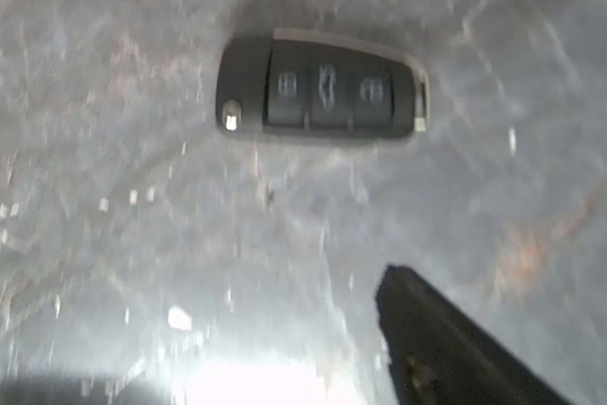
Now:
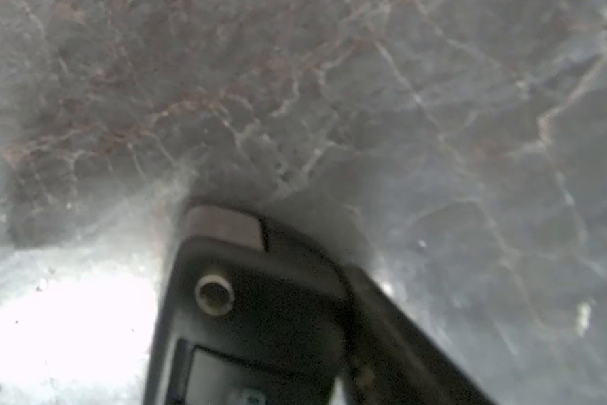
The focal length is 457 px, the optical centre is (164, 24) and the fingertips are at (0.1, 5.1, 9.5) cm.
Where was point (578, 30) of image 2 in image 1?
out of view
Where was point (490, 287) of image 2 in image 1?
[453, 129]
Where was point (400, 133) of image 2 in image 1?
[384, 37]
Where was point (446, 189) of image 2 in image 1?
[415, 68]
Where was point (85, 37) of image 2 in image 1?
[205, 1]
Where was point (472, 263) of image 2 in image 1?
[438, 113]
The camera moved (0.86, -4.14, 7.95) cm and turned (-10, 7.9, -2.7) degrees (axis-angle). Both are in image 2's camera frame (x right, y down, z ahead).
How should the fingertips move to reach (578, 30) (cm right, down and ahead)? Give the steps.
Match in image 1: out of view, so can't triangulate
Estimated depth ≈ 8.4 cm
Right of the camera = (x - centre x) × depth / focal length = (578 - 164) × 8.4 / 457 = 7.6 cm
Down from the camera = (y - centre y) × depth / focal length = (30 - 24) × 8.4 / 457 = 0.1 cm
Offset = (right, down, depth) - fingertips = (7.6, 0.1, 8.4) - (0.1, 5.1, 9.5) = (7.5, -5.0, -1.1) cm
Between the fingers? no
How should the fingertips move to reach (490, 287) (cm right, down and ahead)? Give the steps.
Match in image 1: (453, 129)
Lens distortion: small
Without the rotation = (453, 129) rotated by (10, -7.9, 2.7) degrees = (363, 54)
Parallax in y = 54 - 287 = -233 px
Pixels from centre = 54 - 24 = 30 px
Depth = (focal length × move down - pixels from centre × move ahead) / parallax = (457 × (-4.14) - 30 × 7.95) / (-233) = (-1891.98 - 238.5) / (-233) = -2130.48 / (-233) = 9.1 cm
Right of the camera ≈ 6.6 cm
Down from the camera ≈ 4.9 cm
Offset = (right, down, depth) - fingertips = (6.6, 4.9, 9.1) - (0.1, 5.1, 9.5) = (6.5, -0.2, -0.4) cm
Between the fingers? no
